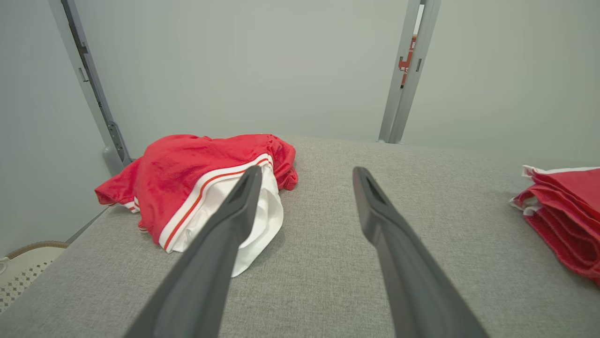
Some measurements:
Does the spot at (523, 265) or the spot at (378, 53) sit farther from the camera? The spot at (378, 53), I'd say.
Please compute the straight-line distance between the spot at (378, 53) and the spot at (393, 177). roughly 0.451 m
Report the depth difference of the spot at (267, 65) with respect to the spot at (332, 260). by 0.463 m
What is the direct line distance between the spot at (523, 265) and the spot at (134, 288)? About 0.375 m.
